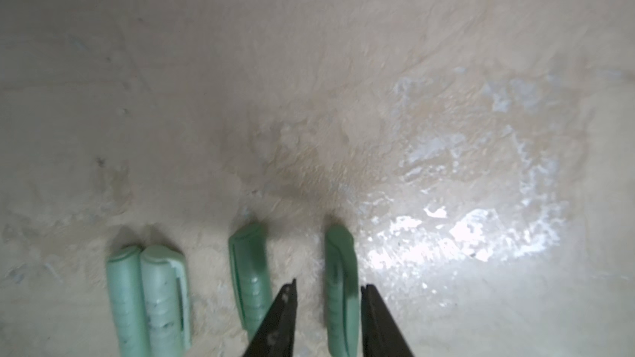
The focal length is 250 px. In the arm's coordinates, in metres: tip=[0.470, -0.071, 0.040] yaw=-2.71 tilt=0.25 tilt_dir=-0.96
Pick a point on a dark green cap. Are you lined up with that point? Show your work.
Dark green cap: pixel (341, 312)
Spot straight below the gripper: (327, 277)
Error right in the image ≈ 0.006 m
Error up in the image ≈ -0.016 m
Image right, in the arm's axes = (cos(yaw), sin(yaw)) = (cos(-2.71), sin(-2.71)) = (-0.908, -0.418)
Image up, in the arm's axes = (-sin(yaw), cos(yaw)) = (0.418, -0.908)
Move = error right × image right + error up × image up = 0.006 × (-0.908, -0.418) + (-0.016) × (0.418, -0.908) = (-0.012, 0.012) m
Target = tip + move = (0.470, -0.071) + (-0.012, 0.012) = (0.458, -0.059) m
Distance to move = √((-0.012)² + 0.012²) = 0.017 m
Lined up (within 0.02 m)? 0.017 < 0.02, so yes
